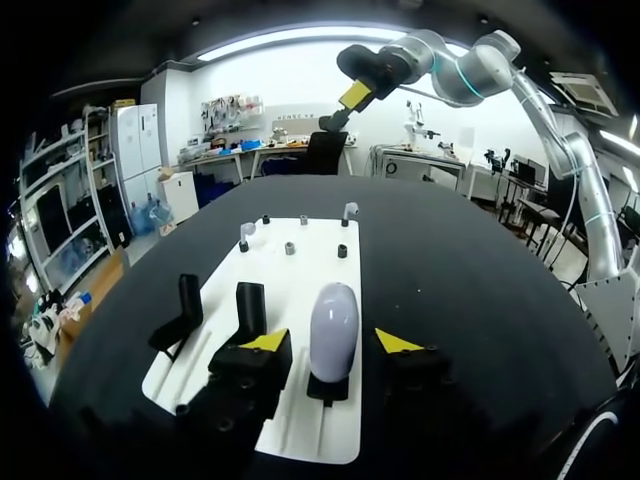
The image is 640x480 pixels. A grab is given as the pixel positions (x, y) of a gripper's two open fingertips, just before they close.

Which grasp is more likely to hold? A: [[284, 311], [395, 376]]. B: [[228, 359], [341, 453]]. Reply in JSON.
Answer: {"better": "A", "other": "misses"}

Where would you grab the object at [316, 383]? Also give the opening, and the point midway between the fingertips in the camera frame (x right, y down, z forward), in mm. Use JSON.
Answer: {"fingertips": [[291, 348], [373, 350]], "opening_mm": 46, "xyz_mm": [-1, 55, 109]}

